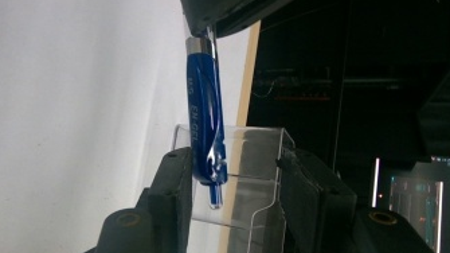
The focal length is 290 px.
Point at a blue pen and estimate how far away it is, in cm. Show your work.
Position in the image: (203, 89)
Edges: (189, 123), (221, 121)
Span in the image = sqrt((221 - 189)**2 + (123 - 121)**2) = 32 px
True span ~ 1.2 cm
Depth = focal length * true span / span in the image = 290 * 1.2 / 32 = 10.9 cm
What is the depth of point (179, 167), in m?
0.08
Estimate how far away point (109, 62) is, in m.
0.20
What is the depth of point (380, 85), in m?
1.93
